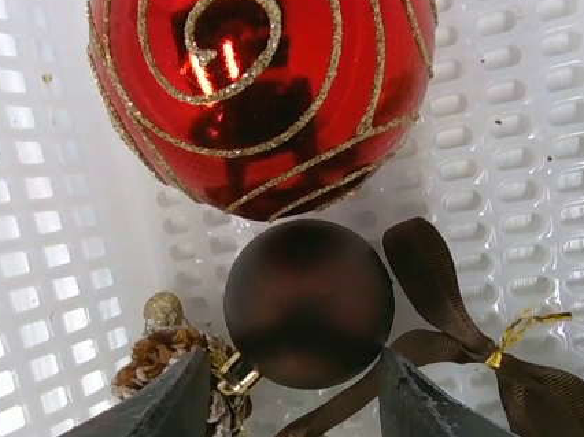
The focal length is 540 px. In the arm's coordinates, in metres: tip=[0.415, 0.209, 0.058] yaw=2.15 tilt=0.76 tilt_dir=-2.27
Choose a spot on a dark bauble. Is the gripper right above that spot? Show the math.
Dark bauble: at (310, 289)
Spot straight below the gripper: (325, 333)
Offset right in the image ≈ 0.008 m, after correcting for the viewing angle (in raw pixels, the point is left of the landing spot)
Offset up in the image ≈ 0.023 m
Image right, in the arm's axes = (cos(yaw), sin(yaw)) = (cos(2.15), sin(2.15)) = (-0.547, 0.837)
Image up, in the arm's axes = (-sin(yaw), cos(yaw)) = (-0.837, -0.547)
Move = offset right × image right + offset up × image up = 0.008 × (-0.547, 0.837) + 0.023 × (-0.837, -0.547) = (-0.024, -0.006) m
New position = tip + move = (0.415, 0.209) + (-0.024, -0.006) = (0.391, 0.203) m
Length of the move = √((-0.024)² + (-0.006)²) = 0.025 m
Lined up (within 0.02 m)? 0.025 ≥ 0.02, so no
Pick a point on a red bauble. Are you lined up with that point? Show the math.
Red bauble: at (263, 80)
Spot straight below the gripper: (325, 333)
Offset right in the image ≈ 0.003 m
Offset up in the image ≈ 0.067 m
Image right, in the arm's axes = (cos(yaw), sin(yaw)) = (cos(2.15), sin(2.15)) = (-0.547, 0.837)
Image up, in the arm's axes = (-sin(yaw), cos(yaw)) = (-0.837, -0.547)
Move = offset right × image right + offset up × image up = 0.003 × (-0.547, 0.837) + 0.067 × (-0.837, -0.547) = (-0.058, -0.034) m
New position = tip + move = (0.415, 0.209) + (-0.058, -0.034) = (0.357, 0.175) m
Length of the move = √((-0.058)² + (-0.034)²) = 0.067 m
Lined up (within 0.02 m)? 0.067 ≥ 0.02, so no
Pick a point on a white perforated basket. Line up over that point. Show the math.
White perforated basket: at (23, 241)
Spot straight below the gripper: (325, 333)
Offset right in the image ≈ -0.080 m
Offset up in the image ≈ 0.032 m
Image right, in the arm's axes = (cos(yaw), sin(yaw)) = (cos(2.15), sin(2.15)) = (-0.547, 0.837)
Image up, in the arm's axes = (-sin(yaw), cos(yaw)) = (-0.837, -0.547)
Move = offset right × image right + offset up × image up = -0.080 × (-0.547, 0.837) + 0.032 × (-0.837, -0.547) = (0.017, -0.084) m
New position = tip + move = (0.415, 0.209) + (0.017, -0.084) = (0.432, 0.125) m
Length of the move = √(0.017² + (-0.084)²) = 0.086 m
Lined up already (within 0.02 m)? 0.086 ≥ 0.02, so no
